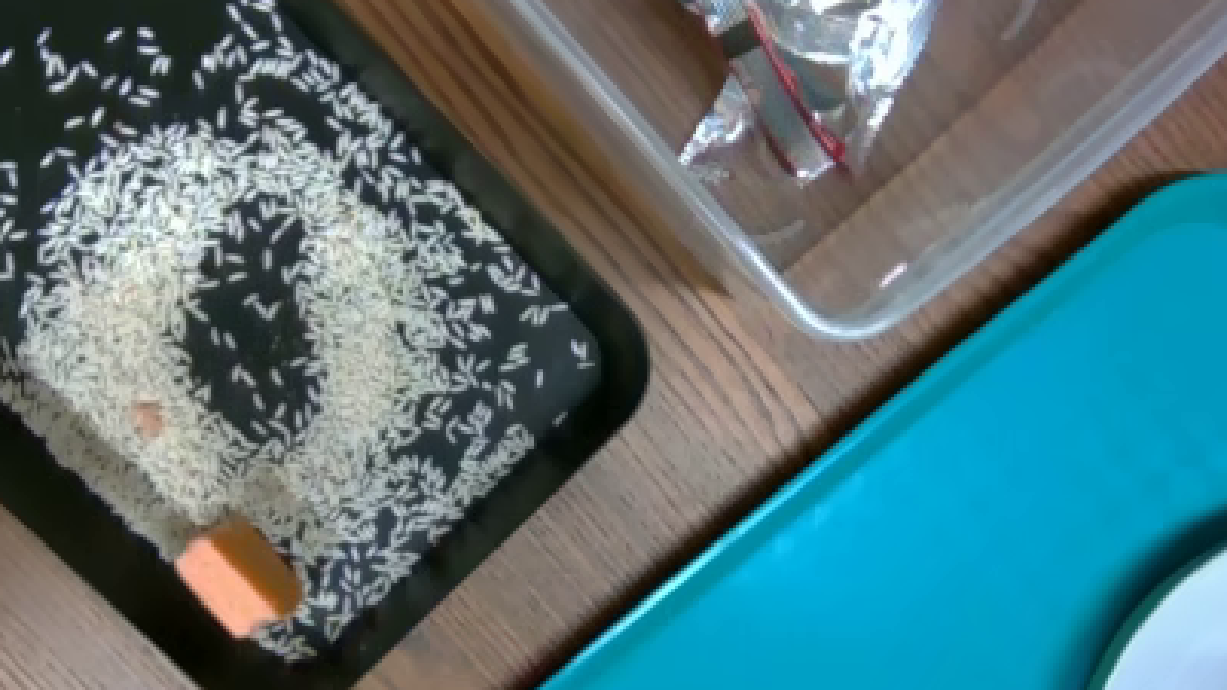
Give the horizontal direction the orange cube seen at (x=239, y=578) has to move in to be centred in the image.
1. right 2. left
1
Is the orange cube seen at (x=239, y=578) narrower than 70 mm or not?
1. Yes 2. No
1
